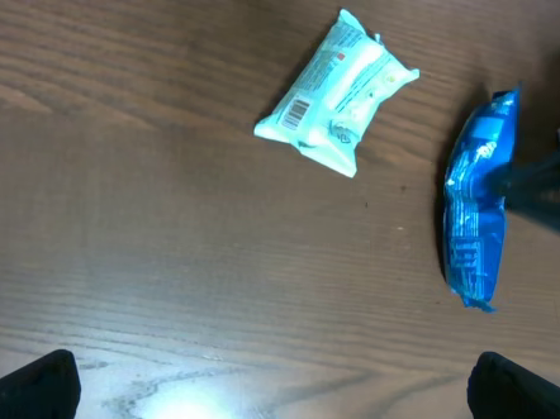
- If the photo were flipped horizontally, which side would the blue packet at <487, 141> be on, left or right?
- Left.
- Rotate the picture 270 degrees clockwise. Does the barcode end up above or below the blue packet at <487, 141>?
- Below.
